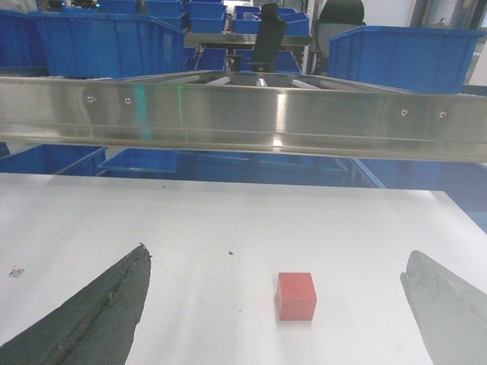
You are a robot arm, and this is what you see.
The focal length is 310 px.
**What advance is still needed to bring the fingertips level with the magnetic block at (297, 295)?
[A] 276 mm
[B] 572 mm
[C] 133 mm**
[C]

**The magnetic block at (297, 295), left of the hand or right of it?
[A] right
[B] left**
[A]

